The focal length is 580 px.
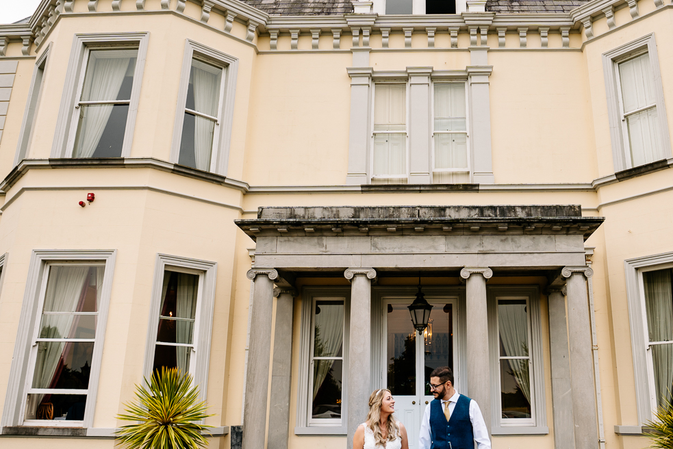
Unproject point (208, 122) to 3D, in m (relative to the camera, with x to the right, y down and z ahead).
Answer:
(-2.53, -2.11, 12.30)

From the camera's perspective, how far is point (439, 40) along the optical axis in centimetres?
1247

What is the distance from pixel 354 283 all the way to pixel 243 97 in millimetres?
5037

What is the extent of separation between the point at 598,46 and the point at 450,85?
10.6 feet

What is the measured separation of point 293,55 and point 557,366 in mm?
8489

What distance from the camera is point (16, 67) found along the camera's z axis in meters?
13.8

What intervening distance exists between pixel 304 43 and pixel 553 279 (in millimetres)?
7393

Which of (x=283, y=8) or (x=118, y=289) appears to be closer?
(x=118, y=289)

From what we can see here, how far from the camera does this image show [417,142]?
12014 millimetres

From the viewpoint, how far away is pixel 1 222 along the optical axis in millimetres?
12621

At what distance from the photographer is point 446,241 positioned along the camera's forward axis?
9788mm

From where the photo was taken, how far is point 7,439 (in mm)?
10437

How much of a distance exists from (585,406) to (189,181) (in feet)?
26.7

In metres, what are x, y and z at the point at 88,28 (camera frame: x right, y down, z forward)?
(-4.80, -3.92, 12.19)

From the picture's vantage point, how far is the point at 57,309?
1102cm

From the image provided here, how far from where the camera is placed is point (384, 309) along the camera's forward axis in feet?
37.1

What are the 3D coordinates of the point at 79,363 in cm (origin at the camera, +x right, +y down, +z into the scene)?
(-427, 234, 1069)

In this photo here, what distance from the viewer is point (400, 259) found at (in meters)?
9.84

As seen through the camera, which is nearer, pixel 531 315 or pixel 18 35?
pixel 531 315

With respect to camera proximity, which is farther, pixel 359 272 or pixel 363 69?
pixel 363 69

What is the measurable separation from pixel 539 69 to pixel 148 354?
9.52 m
